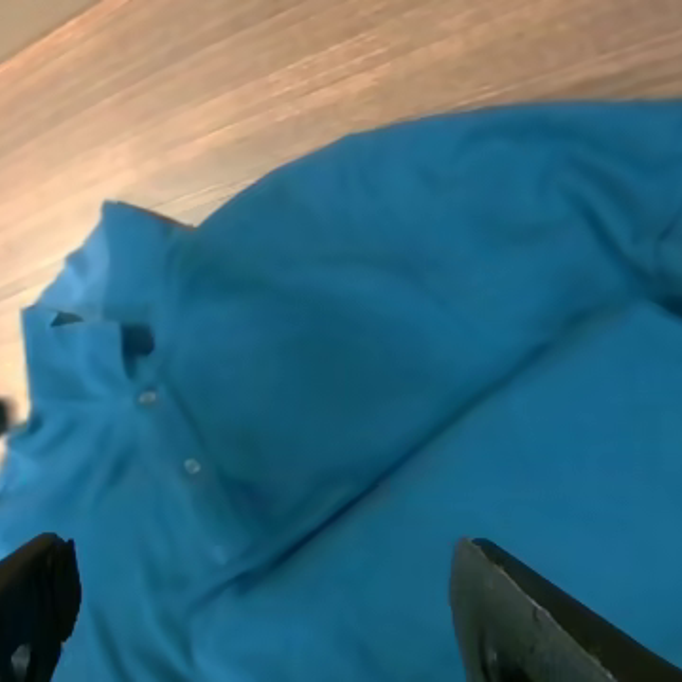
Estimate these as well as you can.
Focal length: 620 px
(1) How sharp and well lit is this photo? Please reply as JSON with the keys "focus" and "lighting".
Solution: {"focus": "soft, with little fine detail", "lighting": "fairly even, brighter towards the left side of the surface"}
(2) How far to the side of the end effector does the shirt at (423, 324) lie (mm)?
Solution: 90 right
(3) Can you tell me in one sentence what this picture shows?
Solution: A collared garment with small buttons lies spread out on a wood-grain surface, with dark gripper fingers reaching in at the bottom of the view.
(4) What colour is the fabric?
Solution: Blue, slightly teal
(5) How far away along the pointing direction is the shirt at (423, 324) from the gripper fingertips (mm)?
Solution: 252
